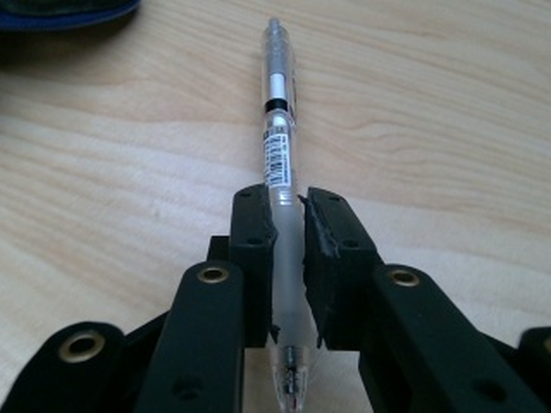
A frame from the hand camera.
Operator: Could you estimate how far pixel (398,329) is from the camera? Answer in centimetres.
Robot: About 6.1 cm.
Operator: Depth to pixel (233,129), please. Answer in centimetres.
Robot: Maybe 15.0 cm.
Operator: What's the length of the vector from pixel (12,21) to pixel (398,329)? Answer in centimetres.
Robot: Roughly 15.2 cm in a straight line.
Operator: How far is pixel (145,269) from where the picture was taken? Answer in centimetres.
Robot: The depth is 11.9 cm.
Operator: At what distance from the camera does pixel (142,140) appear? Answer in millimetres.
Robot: Looks like 144 mm.
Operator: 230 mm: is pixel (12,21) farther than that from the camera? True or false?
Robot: False.
